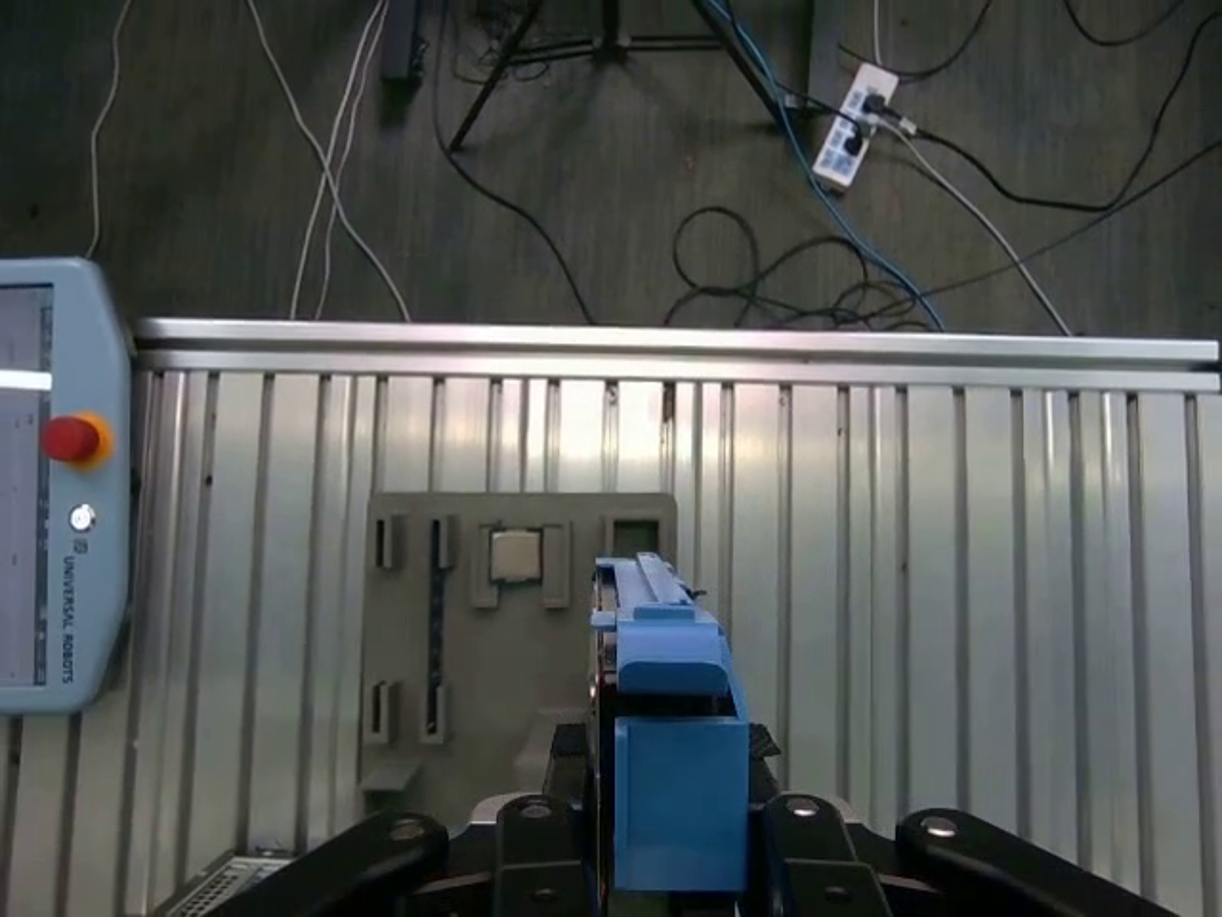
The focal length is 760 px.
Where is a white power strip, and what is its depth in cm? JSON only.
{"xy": [852, 107], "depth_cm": 138.0}
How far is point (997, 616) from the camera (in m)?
0.506
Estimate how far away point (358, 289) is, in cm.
139.5
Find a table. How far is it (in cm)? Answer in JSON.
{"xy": [955, 574], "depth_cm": 51.0}
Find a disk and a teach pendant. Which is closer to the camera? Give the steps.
Disk: pixel (659, 642), depth ≈ 12.4 cm
Teach pendant: pixel (58, 497), depth ≈ 48.3 cm
Comparison: 12.4 < 48.3
Answer: disk
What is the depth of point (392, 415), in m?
0.524
